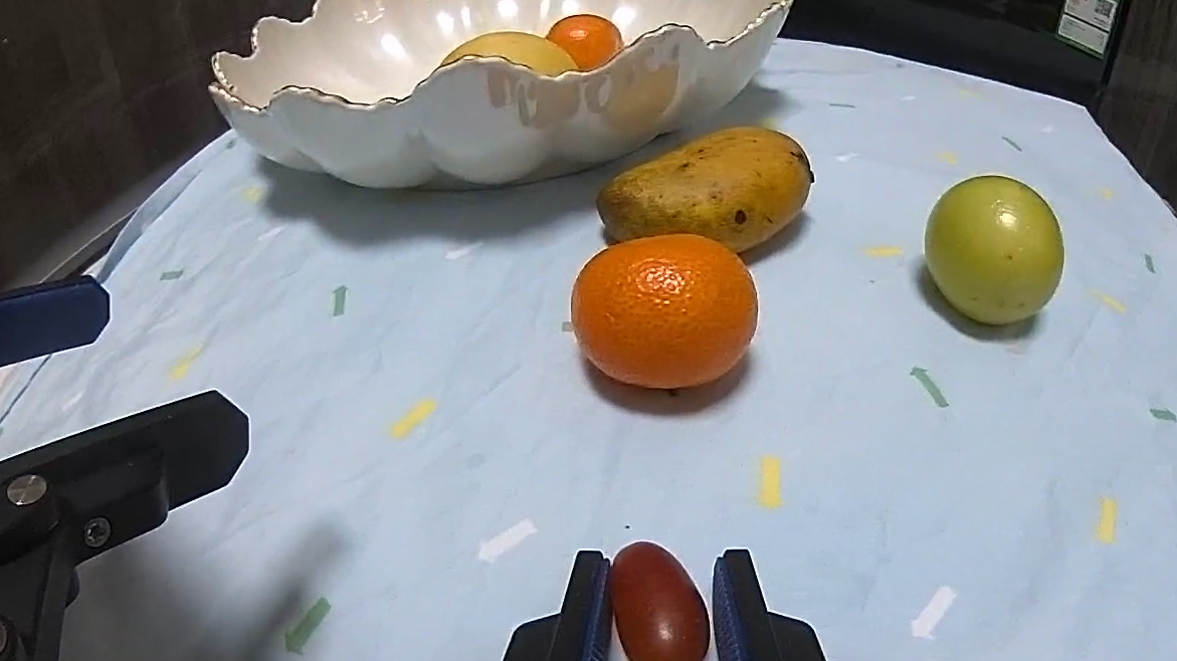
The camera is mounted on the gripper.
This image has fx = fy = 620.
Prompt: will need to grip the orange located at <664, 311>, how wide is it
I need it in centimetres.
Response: about 4.5 centimetres

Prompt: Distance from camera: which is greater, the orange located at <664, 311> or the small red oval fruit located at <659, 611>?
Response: the orange

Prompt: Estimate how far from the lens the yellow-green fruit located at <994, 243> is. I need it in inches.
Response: about 6.3 inches

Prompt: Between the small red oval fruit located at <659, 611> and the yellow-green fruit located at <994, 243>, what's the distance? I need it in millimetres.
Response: about 141 millimetres

